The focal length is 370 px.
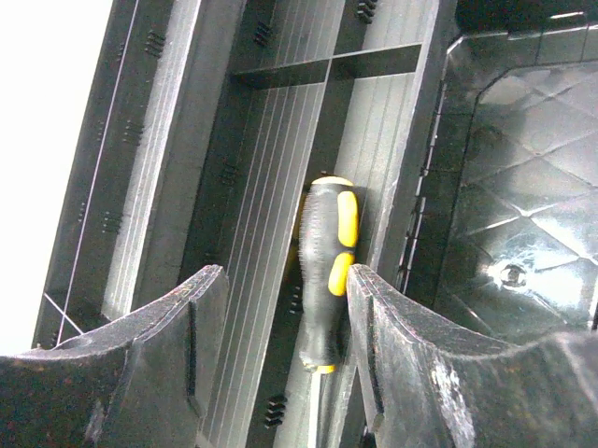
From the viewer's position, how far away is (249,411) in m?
0.209

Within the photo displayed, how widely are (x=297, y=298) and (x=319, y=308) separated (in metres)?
0.027

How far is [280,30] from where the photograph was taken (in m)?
0.269

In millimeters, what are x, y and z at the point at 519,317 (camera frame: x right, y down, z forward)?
(156, 66, 261)

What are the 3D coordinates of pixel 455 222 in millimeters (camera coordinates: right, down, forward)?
(124, -3, 295)

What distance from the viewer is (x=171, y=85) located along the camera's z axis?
249 millimetres

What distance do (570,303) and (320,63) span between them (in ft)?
0.749

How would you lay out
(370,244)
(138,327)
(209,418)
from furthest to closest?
(209,418), (370,244), (138,327)

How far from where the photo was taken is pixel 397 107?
20.0 centimetres

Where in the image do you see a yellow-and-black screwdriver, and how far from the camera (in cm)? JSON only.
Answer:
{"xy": [326, 271], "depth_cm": 18.7}

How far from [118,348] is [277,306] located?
0.463 ft

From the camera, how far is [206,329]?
0.116 m

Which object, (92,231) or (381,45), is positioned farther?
(92,231)

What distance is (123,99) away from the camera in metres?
0.270

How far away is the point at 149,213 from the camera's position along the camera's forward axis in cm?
19.7

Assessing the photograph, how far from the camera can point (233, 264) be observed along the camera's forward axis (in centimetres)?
26.2

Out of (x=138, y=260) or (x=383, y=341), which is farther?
(x=138, y=260)

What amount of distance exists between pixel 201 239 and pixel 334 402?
14.2 centimetres
